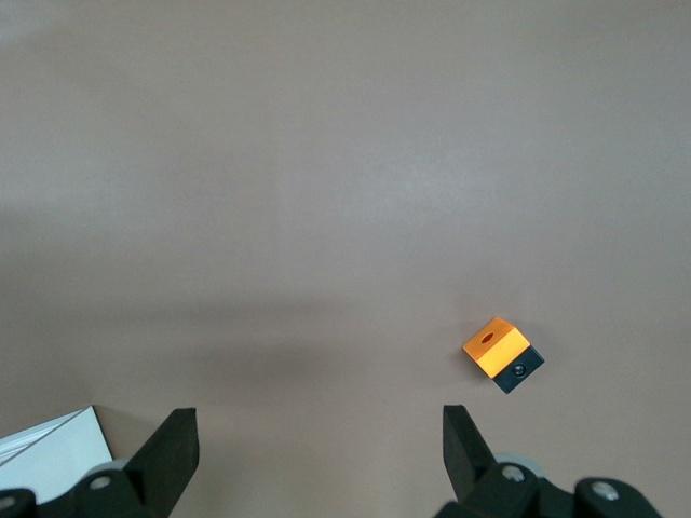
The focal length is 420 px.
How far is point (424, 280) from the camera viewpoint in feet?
2.10

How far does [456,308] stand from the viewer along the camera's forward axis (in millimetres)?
643

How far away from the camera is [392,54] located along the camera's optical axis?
0.62m

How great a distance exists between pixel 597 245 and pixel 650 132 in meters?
0.18

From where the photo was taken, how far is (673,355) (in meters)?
0.64

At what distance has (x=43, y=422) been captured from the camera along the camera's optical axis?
65.9 cm

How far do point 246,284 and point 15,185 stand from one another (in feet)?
1.26

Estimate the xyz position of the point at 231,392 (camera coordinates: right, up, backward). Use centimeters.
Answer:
(-18.3, -20.7, -65.5)

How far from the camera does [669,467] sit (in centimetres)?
65.8

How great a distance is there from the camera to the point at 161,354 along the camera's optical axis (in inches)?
25.65

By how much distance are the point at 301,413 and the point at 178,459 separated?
55.0 centimetres

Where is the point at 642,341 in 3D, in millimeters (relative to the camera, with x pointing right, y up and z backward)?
(459, -126, -644)

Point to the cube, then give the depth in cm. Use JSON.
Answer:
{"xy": [501, 355], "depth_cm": 57.0}

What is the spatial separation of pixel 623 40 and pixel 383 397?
25.44 inches

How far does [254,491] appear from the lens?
0.67 metres
